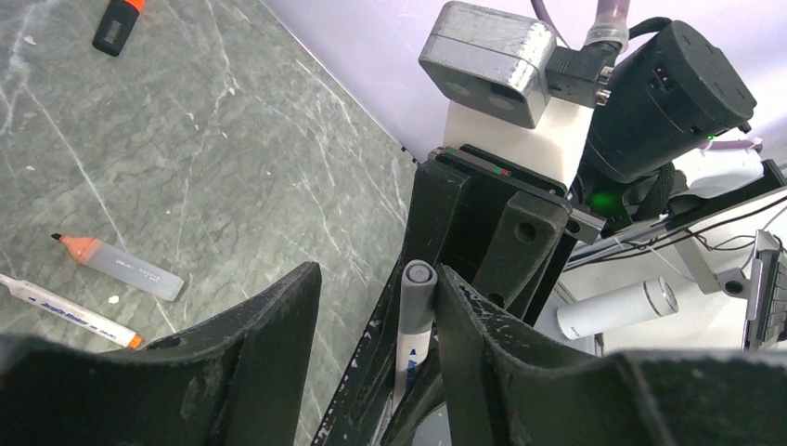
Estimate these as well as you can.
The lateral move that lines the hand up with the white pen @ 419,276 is 1.5 cm right.
